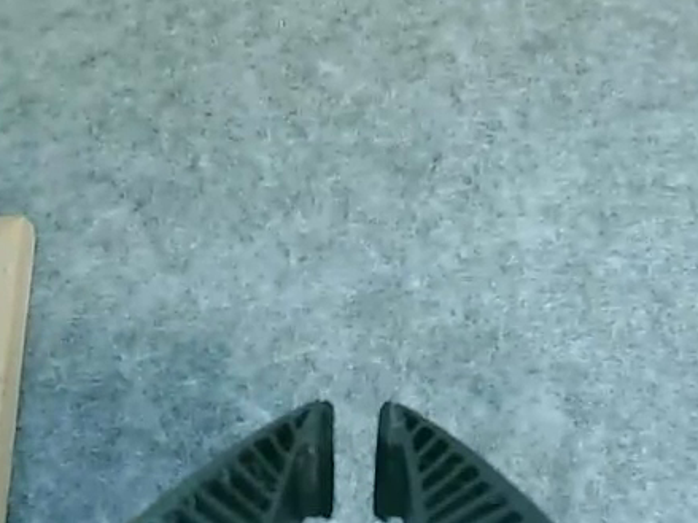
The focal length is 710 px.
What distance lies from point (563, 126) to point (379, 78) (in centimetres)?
5.9

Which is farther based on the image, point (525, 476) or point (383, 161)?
point (383, 161)

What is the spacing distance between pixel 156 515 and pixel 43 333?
0.12m

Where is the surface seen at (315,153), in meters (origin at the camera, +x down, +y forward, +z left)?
(-0.033, 0.219, 0.010)

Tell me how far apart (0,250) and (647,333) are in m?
0.18

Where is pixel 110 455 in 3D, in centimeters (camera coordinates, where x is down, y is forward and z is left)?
(5.0, 18.7, 6.2)

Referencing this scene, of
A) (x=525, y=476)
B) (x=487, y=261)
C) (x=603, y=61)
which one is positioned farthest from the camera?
(x=603, y=61)

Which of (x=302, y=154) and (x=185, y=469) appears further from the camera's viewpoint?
(x=302, y=154)

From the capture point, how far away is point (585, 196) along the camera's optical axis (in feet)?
0.69

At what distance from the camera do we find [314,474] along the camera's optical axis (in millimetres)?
110

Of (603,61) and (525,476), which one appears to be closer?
(525,476)

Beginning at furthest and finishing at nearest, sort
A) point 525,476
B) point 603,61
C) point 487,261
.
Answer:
point 603,61, point 487,261, point 525,476

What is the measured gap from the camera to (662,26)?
23.3 cm

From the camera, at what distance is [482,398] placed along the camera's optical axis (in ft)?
0.62

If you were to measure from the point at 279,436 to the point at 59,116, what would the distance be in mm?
154

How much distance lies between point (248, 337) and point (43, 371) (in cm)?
5.5

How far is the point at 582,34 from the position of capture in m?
0.23

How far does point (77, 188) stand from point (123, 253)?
0.086 ft

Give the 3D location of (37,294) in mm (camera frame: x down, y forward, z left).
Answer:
(9, 205, 87)

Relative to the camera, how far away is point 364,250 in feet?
0.68

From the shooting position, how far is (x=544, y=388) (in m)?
0.19

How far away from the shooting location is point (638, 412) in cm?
18.6

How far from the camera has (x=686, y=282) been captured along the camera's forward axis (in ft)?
0.66
